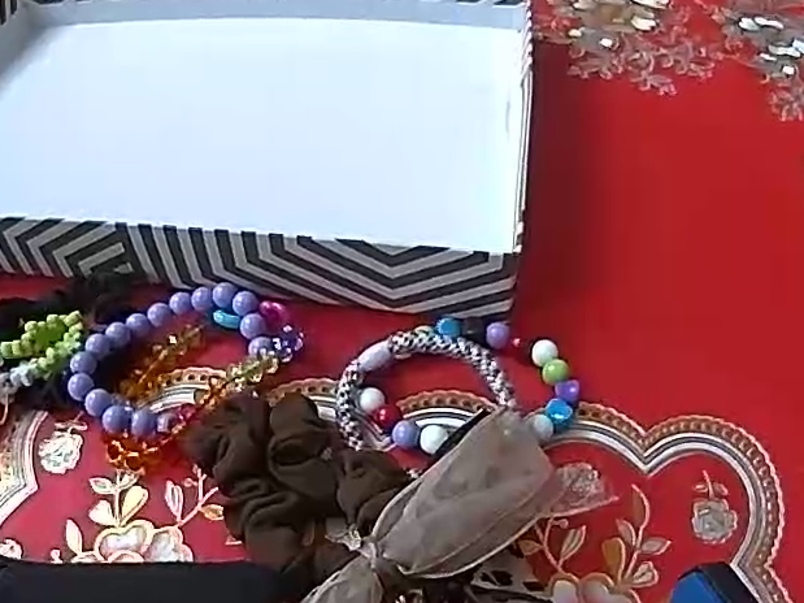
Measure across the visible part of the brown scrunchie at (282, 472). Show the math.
Physical span: about 4.5 cm
Edge pixels: (228, 527), (335, 433)
Apparent span = sqrt((335 - 228)^2 + (527 - 433)^2) = 142 px
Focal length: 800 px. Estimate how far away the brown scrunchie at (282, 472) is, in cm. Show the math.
Distance = focal length * physical span / apparent span = 800 * 4.5 / 142 = 25.4 cm
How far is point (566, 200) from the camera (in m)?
0.336
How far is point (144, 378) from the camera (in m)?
0.289
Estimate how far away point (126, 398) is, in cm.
28.5
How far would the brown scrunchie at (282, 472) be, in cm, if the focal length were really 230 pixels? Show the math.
Distance = focal length * physical span / apparent span = 230 * 4.5 / 142 = 7.3 cm
